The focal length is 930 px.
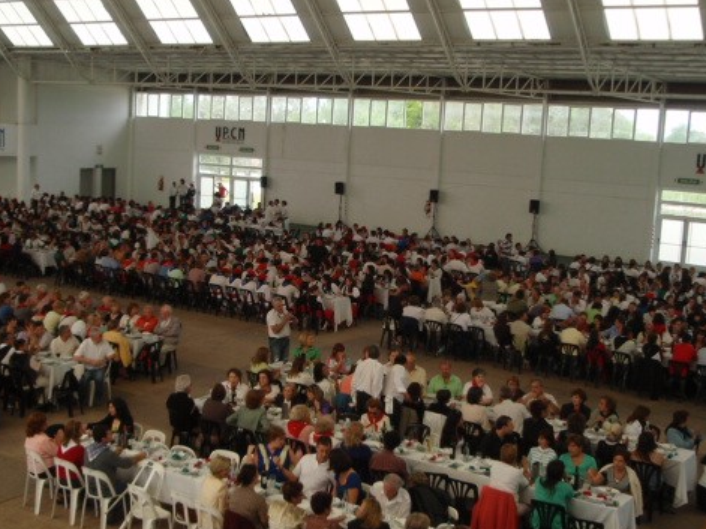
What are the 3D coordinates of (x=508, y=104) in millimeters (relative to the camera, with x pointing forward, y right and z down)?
(31400, 5249, -5403)

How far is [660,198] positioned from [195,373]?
18.2 meters

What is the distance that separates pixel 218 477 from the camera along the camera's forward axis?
8207 mm

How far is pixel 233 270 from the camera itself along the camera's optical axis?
20.5 metres

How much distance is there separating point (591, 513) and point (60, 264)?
17.1 m

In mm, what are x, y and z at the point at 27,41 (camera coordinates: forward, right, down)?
(34518, -12190, -8370)

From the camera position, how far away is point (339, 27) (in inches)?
1051

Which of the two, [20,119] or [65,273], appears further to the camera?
[20,119]

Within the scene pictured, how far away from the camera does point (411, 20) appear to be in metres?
25.2

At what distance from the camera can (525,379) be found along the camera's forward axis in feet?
54.2

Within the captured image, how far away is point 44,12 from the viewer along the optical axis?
105 feet

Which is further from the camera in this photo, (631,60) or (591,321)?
(631,60)

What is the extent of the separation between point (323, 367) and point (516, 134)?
2060cm

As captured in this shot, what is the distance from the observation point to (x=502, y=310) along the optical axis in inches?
725

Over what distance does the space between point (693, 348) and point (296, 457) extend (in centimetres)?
847

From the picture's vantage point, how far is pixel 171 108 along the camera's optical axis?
40044mm

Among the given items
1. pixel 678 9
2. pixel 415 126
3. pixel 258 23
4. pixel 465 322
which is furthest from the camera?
pixel 415 126

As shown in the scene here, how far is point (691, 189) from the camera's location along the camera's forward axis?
27907mm

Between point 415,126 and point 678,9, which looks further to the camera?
point 415,126

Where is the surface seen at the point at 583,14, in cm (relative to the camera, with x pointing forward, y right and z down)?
(2225, 549, -596)

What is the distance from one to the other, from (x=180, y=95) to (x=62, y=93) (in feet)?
16.1

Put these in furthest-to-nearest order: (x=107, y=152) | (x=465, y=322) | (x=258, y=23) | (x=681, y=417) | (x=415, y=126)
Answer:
(x=107, y=152)
(x=415, y=126)
(x=258, y=23)
(x=465, y=322)
(x=681, y=417)

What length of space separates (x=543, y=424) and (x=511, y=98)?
22.4 m
